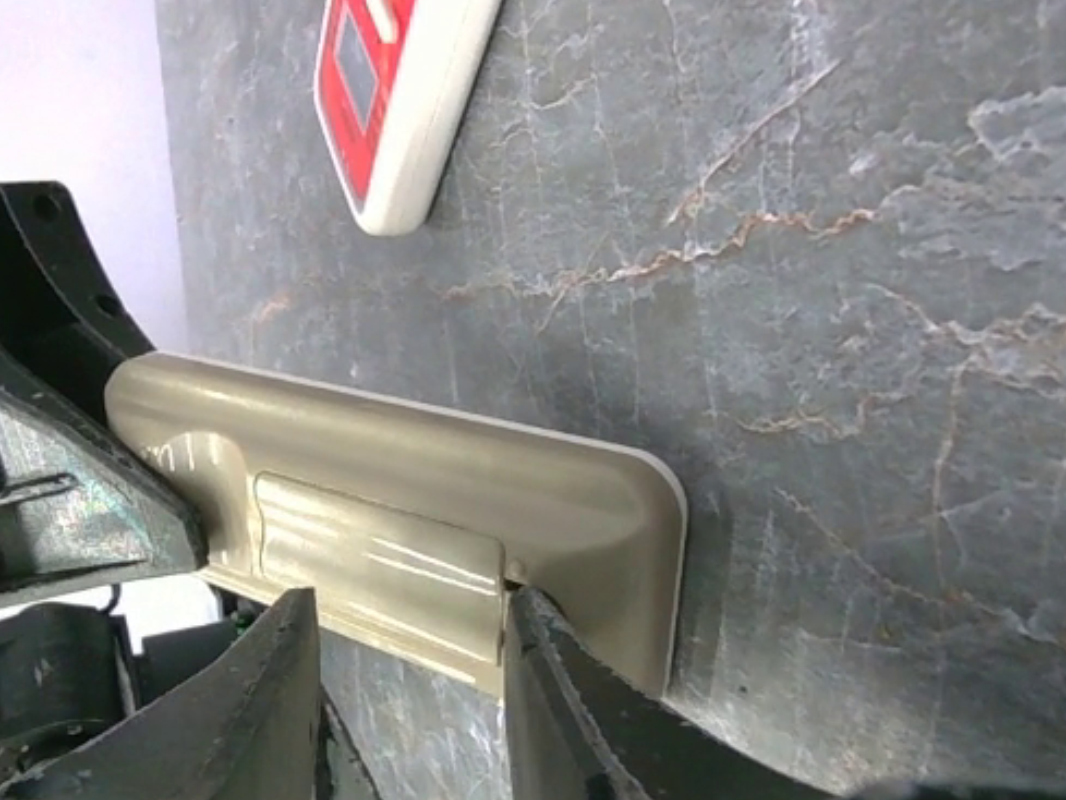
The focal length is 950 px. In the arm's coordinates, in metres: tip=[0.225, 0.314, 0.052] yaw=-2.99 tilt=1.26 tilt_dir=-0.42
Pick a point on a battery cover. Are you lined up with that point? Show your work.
Battery cover: at (382, 548)
Where the gripper would land, going straight down: (640, 566)
Gap right in the image ≈ -0.020 m
Gap up in the image ≈ 0.002 m
Image right, in the arm's axes = (cos(yaw), sin(yaw)) = (cos(-2.99), sin(-2.99)) = (-0.989, -0.151)
Image up, in the arm's axes = (-sin(yaw), cos(yaw)) = (0.151, -0.989)
Move = gap right · image right + gap up · image up = -0.020 · (-0.989, -0.151) + 0.002 · (0.151, -0.989) = (0.020, 0.001) m
Target = tip + move = (0.225, 0.314) + (0.020, 0.001) = (0.245, 0.315) m
Length of the move = √(0.020² + 0.001²) = 0.02002 m
Lined up (within 0.02 m)? 0.02002 ≥ 0.02, so no
